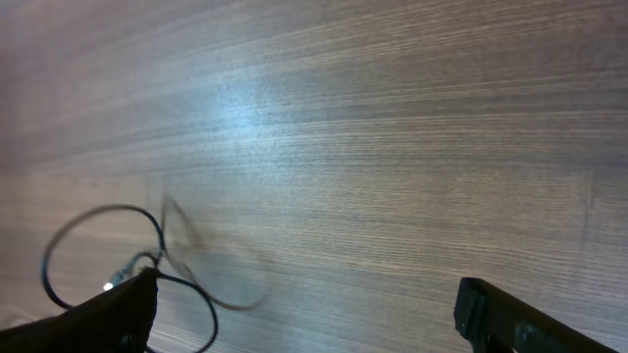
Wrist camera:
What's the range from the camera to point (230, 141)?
Its depth is about 370 mm.
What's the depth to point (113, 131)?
Maybe 455 mm.
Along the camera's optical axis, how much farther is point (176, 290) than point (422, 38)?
About 173 mm further away.
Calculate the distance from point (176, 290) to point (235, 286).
~109 mm
